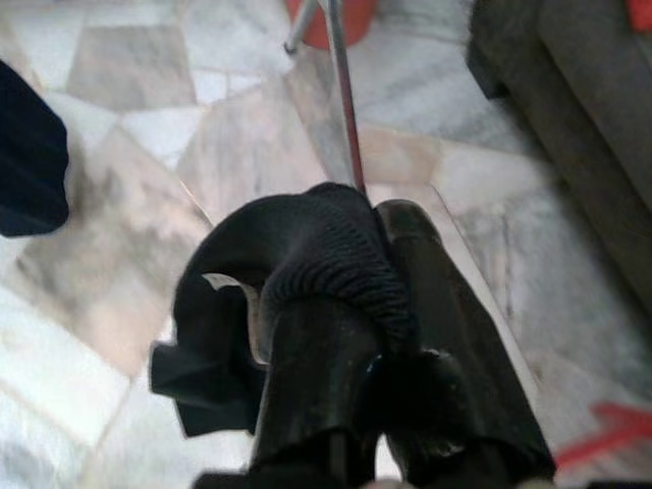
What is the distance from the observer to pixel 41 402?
669mm

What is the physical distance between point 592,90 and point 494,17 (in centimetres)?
28.9

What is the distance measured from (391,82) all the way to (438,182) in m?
0.26

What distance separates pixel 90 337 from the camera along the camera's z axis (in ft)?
2.32

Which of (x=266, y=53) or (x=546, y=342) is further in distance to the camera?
(x=266, y=53)

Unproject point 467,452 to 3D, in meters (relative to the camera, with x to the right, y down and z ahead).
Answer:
(0.029, 0.043, 0.085)

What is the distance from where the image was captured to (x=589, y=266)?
2.624 feet

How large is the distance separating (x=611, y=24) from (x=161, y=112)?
2.606ft

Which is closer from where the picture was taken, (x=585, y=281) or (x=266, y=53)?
(x=585, y=281)

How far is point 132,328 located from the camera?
71.5 cm

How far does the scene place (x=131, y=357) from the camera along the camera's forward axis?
2.288 feet

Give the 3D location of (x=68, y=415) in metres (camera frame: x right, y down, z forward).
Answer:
(-0.416, 0.279, 0.664)

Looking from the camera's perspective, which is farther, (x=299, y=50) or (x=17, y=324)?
(x=299, y=50)

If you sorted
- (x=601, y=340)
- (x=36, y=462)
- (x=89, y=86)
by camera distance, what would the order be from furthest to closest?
(x=89, y=86) > (x=601, y=340) > (x=36, y=462)

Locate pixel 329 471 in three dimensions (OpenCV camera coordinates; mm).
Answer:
(0, 41, 73)

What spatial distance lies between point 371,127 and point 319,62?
0.21 m

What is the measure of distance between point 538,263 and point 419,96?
42.8cm

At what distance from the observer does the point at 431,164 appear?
0.85 metres

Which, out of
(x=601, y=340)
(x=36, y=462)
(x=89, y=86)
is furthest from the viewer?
(x=89, y=86)

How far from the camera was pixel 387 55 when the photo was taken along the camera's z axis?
943 millimetres

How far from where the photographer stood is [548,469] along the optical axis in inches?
3.40

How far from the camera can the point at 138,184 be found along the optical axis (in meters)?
0.81

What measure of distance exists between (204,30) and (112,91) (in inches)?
9.95
